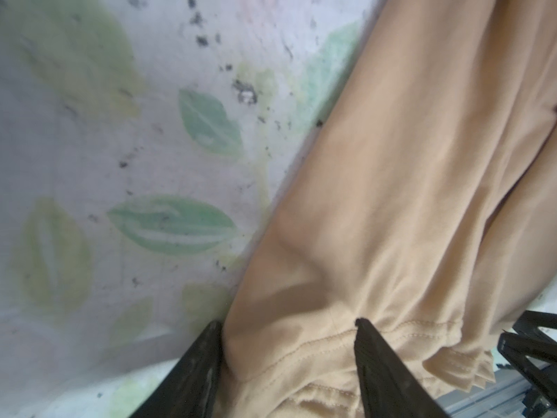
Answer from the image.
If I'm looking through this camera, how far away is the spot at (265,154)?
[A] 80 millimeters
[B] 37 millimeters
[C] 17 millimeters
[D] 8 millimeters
[A]
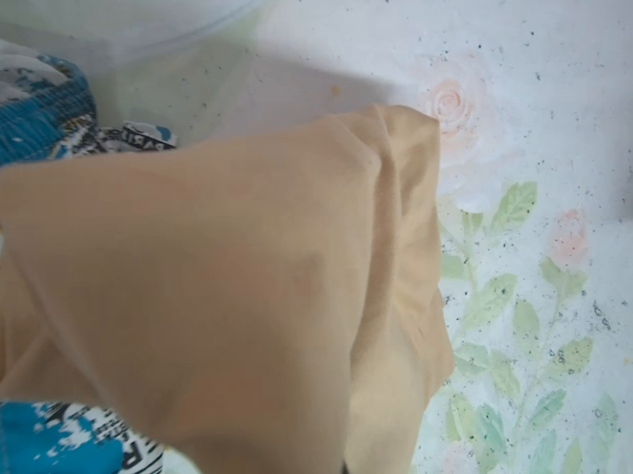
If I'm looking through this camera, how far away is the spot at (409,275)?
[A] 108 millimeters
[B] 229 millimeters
[B]
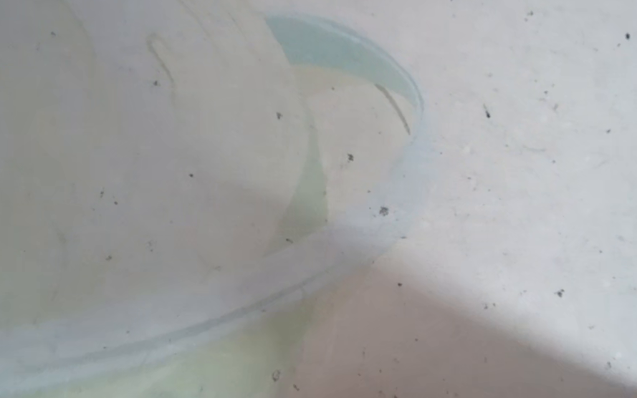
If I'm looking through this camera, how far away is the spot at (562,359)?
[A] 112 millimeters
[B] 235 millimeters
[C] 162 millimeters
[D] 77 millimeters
[C]
